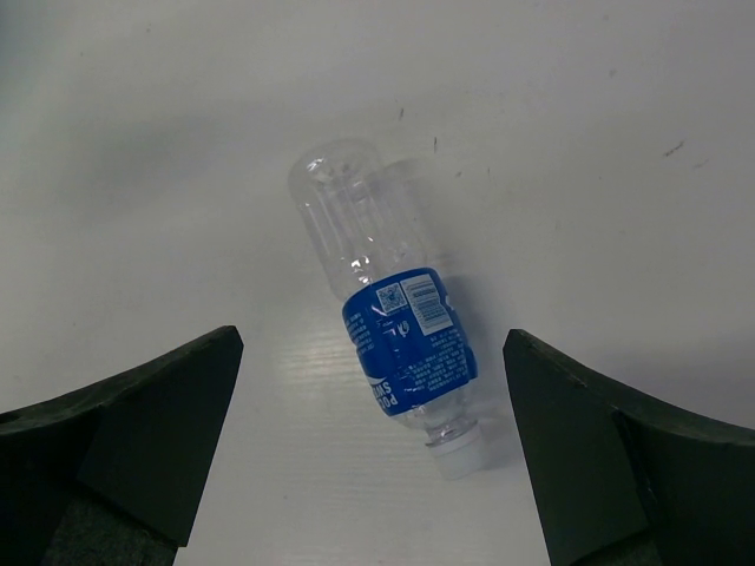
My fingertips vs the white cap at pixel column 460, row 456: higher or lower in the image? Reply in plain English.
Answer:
In the image, the fingertips appear higher than the white cap at pixel column 460, row 456.
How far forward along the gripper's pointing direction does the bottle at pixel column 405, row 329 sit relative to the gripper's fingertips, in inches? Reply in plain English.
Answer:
Looking down the gripper's axis, the fingertips are behind the bottle at pixel column 405, row 329 by 2.3 in.
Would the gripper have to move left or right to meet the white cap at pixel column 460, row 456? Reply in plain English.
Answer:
To line up with the white cap at pixel column 460, row 456, the gripper must shift right.
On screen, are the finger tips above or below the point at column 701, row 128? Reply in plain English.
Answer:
The finger tips appear below the point at column 701, row 128 in the frame.
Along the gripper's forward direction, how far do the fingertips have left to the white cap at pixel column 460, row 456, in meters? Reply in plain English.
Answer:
The approach-axis offset between the TCP and the white cap at pixel column 460, row 456 is 0.006 m.
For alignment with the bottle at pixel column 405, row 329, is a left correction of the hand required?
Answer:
No
